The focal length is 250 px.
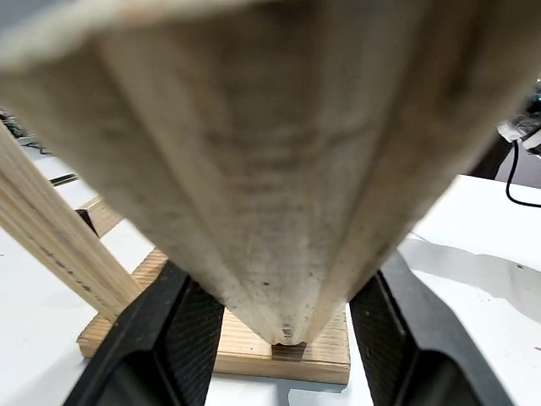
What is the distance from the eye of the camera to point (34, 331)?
0.259 m

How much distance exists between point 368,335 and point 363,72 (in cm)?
6.5

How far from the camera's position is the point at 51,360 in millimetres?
233

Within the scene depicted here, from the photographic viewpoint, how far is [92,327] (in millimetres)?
214

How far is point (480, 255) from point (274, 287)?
39.8 cm

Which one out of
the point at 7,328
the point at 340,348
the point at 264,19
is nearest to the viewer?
the point at 264,19

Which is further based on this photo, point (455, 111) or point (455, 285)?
point (455, 285)

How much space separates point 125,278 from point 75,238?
1.96 inches

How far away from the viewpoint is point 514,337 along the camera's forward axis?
0.813ft

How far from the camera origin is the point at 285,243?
5.5 centimetres

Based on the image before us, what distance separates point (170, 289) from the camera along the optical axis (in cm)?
6.3

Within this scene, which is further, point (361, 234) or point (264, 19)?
point (361, 234)

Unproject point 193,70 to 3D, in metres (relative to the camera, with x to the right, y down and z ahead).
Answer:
(-0.011, -0.019, 0.033)

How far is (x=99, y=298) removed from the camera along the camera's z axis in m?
0.188

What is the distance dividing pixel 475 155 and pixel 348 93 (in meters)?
0.025

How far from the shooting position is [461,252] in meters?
0.361

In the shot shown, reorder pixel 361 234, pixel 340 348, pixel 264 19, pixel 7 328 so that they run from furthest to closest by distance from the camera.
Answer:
pixel 7 328, pixel 340 348, pixel 361 234, pixel 264 19

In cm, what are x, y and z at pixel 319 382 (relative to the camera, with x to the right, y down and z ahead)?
(3.1, 12.7, 20.0)

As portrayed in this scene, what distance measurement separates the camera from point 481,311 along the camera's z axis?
0.902 ft

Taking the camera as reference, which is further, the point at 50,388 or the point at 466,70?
the point at 50,388

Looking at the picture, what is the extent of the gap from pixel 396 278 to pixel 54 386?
0.960 ft

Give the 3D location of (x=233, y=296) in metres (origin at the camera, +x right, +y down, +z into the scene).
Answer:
(-0.013, 0.022, 0.075)

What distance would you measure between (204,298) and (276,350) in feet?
0.517
